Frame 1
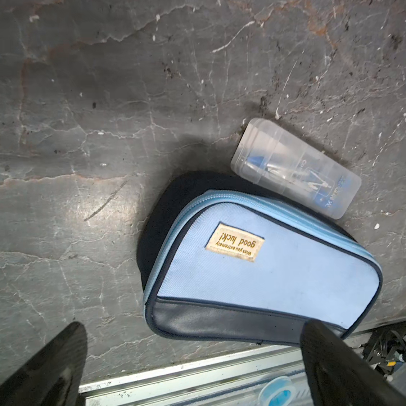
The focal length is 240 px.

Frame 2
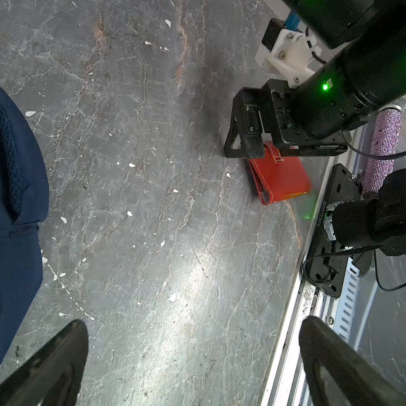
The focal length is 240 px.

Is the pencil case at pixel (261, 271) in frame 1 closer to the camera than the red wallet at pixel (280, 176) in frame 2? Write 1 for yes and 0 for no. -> 1
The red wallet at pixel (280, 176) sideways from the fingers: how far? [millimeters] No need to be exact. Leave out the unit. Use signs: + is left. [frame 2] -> -124
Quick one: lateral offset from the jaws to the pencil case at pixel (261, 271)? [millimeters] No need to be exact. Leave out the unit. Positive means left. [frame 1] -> -52
